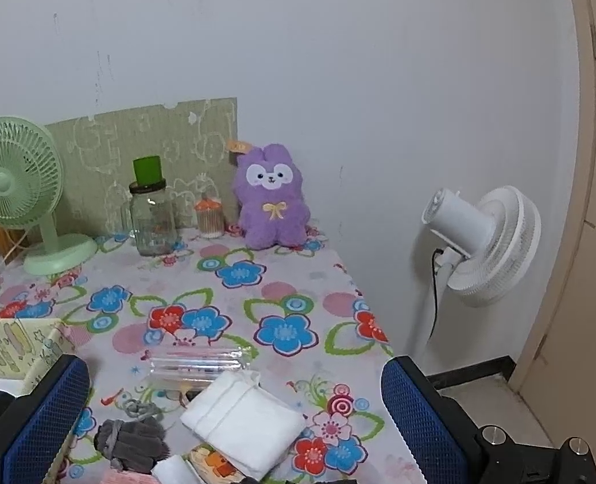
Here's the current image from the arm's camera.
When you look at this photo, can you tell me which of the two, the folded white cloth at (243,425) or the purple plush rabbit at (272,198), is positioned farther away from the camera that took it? purple plush rabbit
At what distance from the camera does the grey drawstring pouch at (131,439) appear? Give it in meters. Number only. 0.242
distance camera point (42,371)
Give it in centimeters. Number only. 23.0
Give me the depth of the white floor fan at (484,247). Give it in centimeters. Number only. 70.0
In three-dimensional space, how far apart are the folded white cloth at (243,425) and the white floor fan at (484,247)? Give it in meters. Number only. 0.649
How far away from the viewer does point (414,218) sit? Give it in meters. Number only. 0.881
